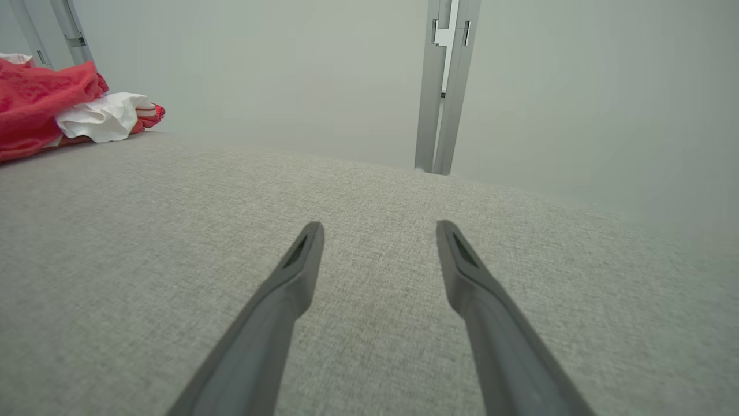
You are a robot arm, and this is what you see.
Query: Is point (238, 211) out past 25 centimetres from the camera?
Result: No
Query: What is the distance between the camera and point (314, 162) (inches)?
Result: Approx. 11.2 inches
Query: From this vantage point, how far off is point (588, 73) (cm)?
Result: Approx. 41.4 centimetres
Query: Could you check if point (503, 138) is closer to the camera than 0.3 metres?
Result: No
